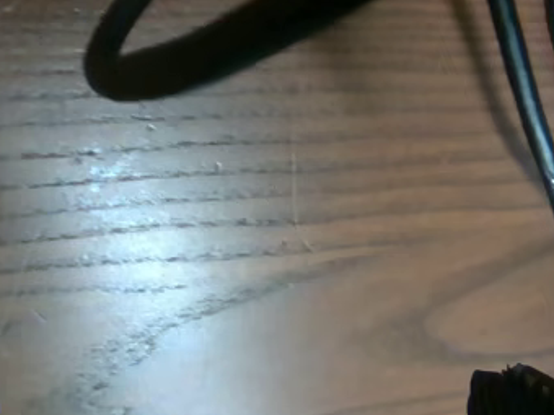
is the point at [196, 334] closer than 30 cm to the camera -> Yep
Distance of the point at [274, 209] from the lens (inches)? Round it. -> The point at [274, 209] sits about 6 in away.
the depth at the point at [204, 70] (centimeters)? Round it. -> 12 cm, roughly.
